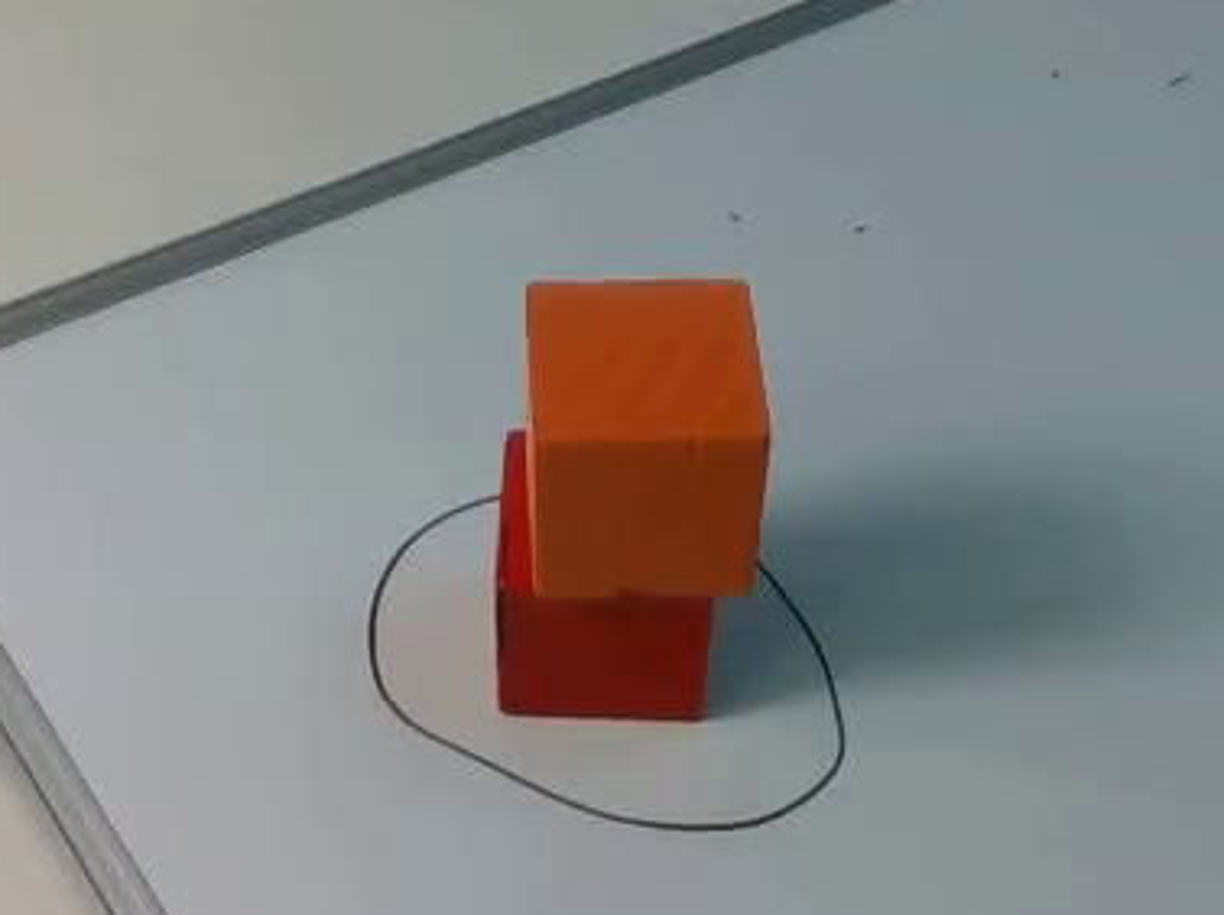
Q1. need width of the orange cube at [650, 403]
A1. The real width of the orange cube at [650, 403] is roughly 4.8 centimeters.

